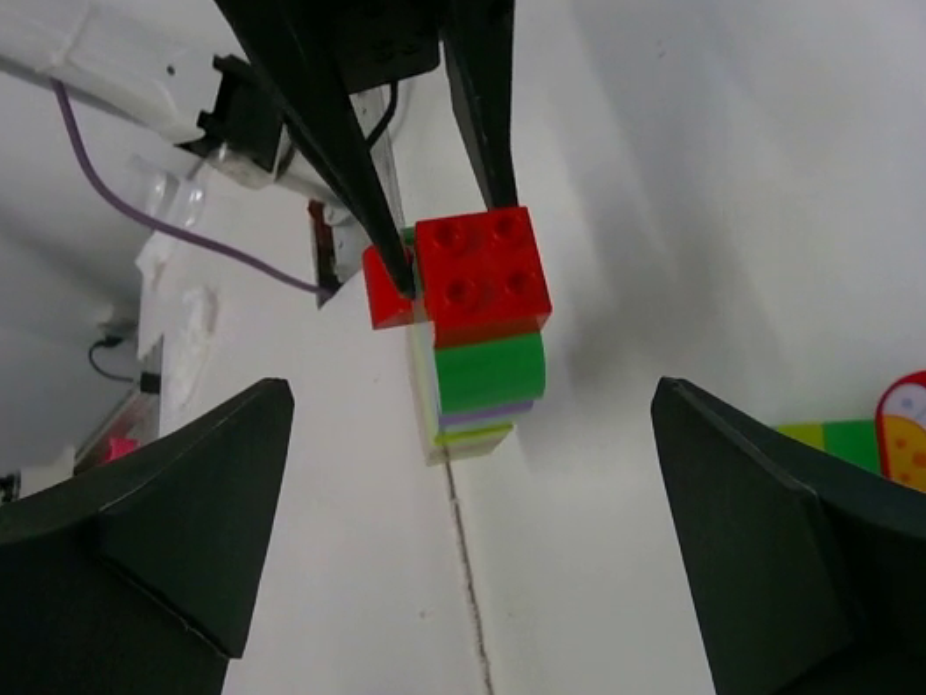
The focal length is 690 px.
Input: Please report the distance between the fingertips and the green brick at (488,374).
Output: I estimate 0.048 meters.
